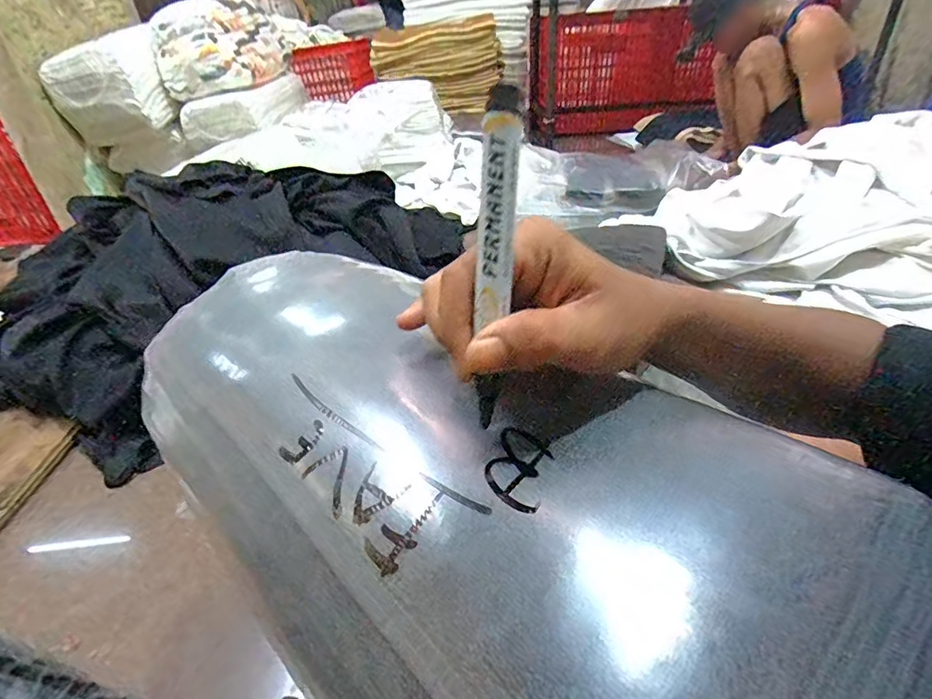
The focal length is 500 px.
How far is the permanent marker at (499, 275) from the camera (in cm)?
20.1
